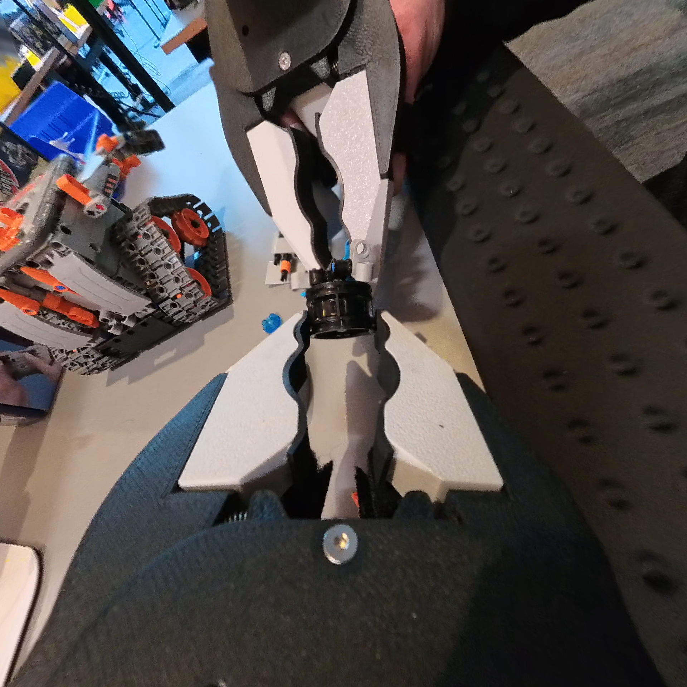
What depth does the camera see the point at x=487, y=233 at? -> around 6.3 inches
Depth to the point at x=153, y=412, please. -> around 9.4 inches
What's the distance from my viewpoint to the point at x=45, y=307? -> around 8.2 inches
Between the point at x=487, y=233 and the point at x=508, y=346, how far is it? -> around 2.6 inches
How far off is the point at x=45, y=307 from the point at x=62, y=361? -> around 2.6 inches
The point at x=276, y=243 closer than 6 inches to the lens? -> no
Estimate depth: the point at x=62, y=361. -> around 9.8 inches
